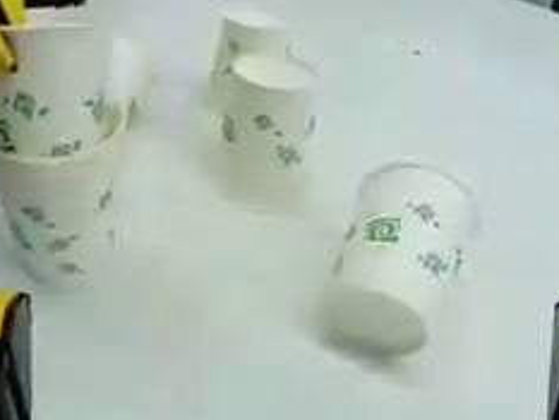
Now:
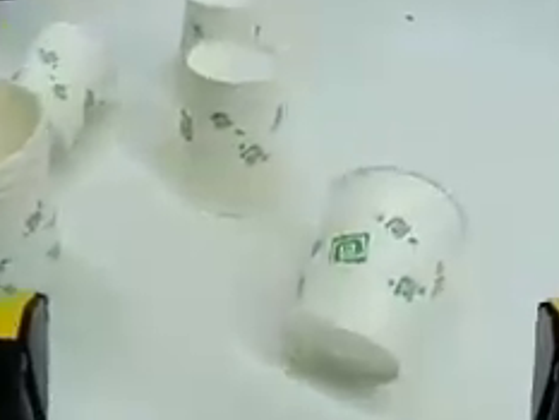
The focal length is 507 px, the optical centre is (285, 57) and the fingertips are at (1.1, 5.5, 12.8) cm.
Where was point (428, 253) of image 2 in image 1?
[449, 237]
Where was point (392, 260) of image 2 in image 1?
[421, 240]
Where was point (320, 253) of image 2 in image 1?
[355, 235]
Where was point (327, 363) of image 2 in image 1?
[360, 331]
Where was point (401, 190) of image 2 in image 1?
[427, 183]
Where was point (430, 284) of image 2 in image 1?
[452, 263]
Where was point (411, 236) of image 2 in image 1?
[436, 221]
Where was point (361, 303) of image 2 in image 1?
[394, 275]
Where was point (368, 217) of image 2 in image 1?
[399, 204]
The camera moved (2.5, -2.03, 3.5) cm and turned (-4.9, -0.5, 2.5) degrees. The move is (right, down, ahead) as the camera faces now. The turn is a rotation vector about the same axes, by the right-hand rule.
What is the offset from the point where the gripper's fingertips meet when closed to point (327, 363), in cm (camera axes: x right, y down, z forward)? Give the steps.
Match in image 1: (360, 331)
Lens distortion: too large to triangulate
Depth ≈ 19.1 cm
Right of the camera ≈ 1.8 cm
Down from the camera ≈ 13.3 cm
From the fingertips = (right, down, depth) - fingertips = (1.8, 13.3, 19.1) - (1.1, 5.5, 12.8) = (0.7, 7.8, 6.3) cm
Between the fingers? no
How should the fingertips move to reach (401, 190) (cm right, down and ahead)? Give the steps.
Match in image 1: (427, 183)
Lens distortion: small
Without the rotation = (427, 183) rotated by (4.9, 0.5, -2.5) degrees = (434, 132)
Parallax in y = 132 - 190 = -58 px
Pixels from centre = 132 - 57 = 75 px
Depth = (focal length * move down - pixels from centre * move ahead) / parallax = (507 * (-2.03) - 75 * 3.5) / (-58) = (-1029.21 - 262.5) / (-58) = -1291.71 / (-58) = 22.3 cm
Right of the camera ≈ 5.3 cm
Down from the camera ≈ 6.1 cm
From the fingertips = (right, down, depth) - fingertips = (5.3, 6.1, 22.3) - (1.1, 5.5, 12.8) = (4.2, 0.6, 9.5) cm
Between the fingers? no
